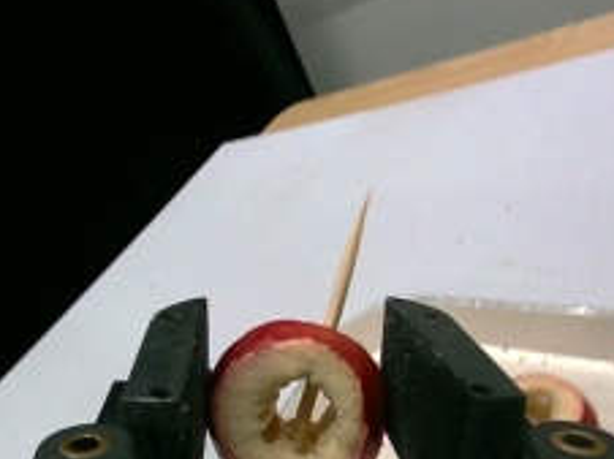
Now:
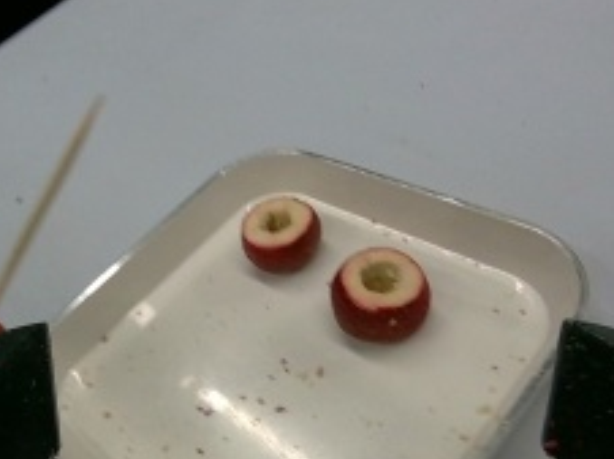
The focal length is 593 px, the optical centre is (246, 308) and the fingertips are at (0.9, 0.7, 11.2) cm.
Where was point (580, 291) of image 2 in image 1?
out of view
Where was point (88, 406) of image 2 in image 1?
out of view
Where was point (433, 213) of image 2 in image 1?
[566, 328]
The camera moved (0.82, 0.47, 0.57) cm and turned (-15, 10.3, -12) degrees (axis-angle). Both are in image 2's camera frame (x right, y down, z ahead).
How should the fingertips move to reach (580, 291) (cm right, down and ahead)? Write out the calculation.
In image 1: out of view, so can't triangulate
Depth by eye ≈ 16.4 cm
Right of the camera = (x - centre x) · depth / focal length = (580 - 246) · 16.4 / 593 = 9.2 cm
Down from the camera = (y - centre y) · depth / focal length = (291 - 308) · 16.4 / 593 = -0.5 cm
From the fingertips = (right, down, depth) - fingertips = (9.2, -0.5, 16.4) - (0.9, 0.7, 11.2) = (8.3, -1.2, 5.2) cm
Between the fingers? no
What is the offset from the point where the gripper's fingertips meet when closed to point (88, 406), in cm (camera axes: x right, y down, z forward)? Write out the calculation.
In image 1: out of view, so can't triangulate
Depth by eye ≈ 21.3 cm
Right of the camera = (x - centre x) · depth / focal length = (88 - 246) · 21.3 / 593 = -5.7 cm
Down from the camera = (y - centre y) · depth / focal length = (406 - 308) · 21.3 / 593 = 3.5 cm
From the fingertips = (right, down, depth) - fingertips = (-5.7, 3.5, 21.3) - (0.9, 0.7, 11.2) = (-6.6, 2.8, 10.1) cm
Between the fingers? no
